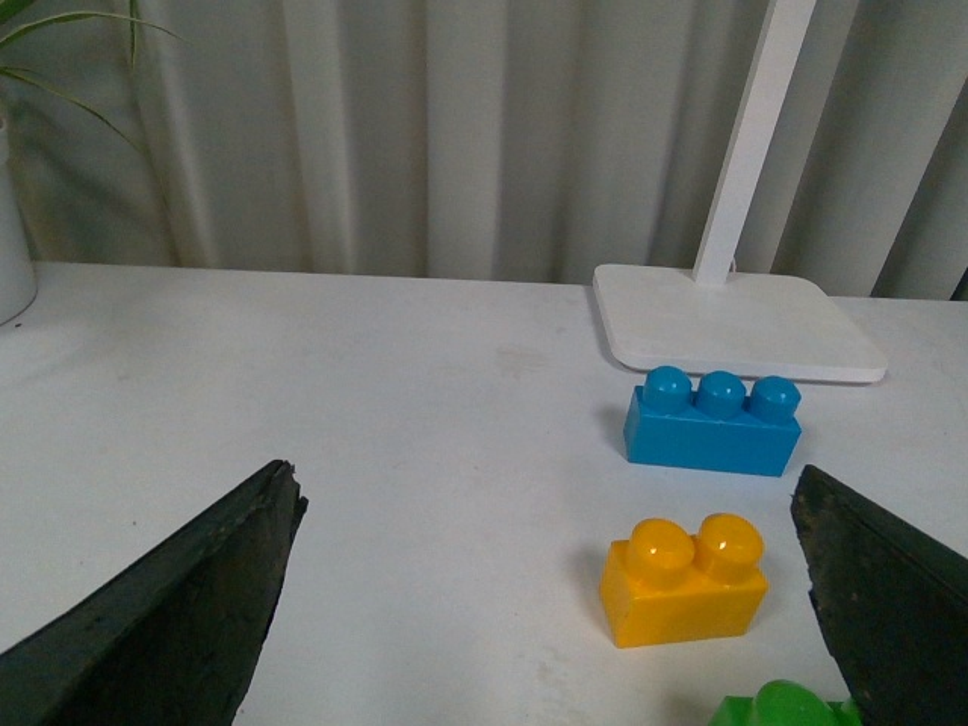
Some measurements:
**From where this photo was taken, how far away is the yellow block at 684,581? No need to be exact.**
25 cm

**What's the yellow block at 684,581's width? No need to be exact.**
7 cm

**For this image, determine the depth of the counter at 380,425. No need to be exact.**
40 cm

